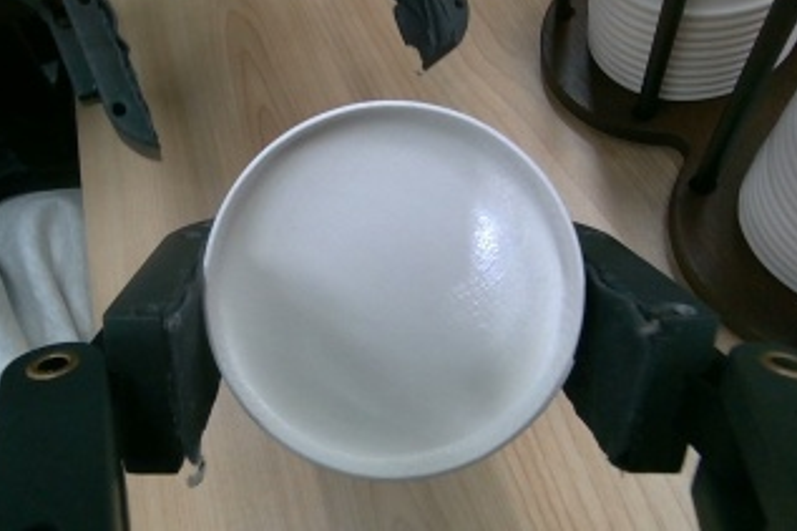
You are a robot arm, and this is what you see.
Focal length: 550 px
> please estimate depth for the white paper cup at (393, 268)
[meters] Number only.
0.085
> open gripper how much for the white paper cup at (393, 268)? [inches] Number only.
2.2
